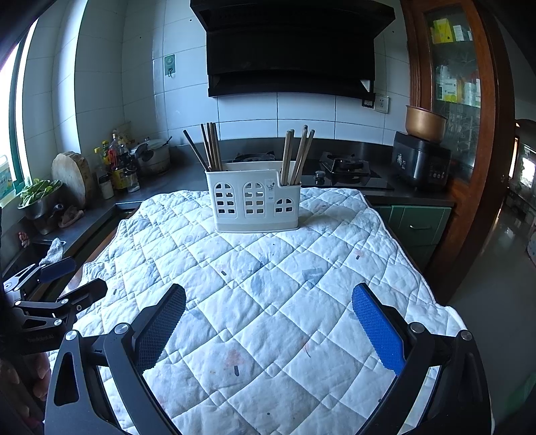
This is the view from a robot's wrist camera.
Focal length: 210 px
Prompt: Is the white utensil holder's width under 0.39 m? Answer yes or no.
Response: Yes

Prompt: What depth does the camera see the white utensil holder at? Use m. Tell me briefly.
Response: Close to 0.420 m.

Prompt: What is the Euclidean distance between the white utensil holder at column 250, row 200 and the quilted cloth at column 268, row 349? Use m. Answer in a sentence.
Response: The distance is about 0.286 m.

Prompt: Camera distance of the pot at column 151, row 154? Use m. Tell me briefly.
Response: About 0.892 m from the camera.

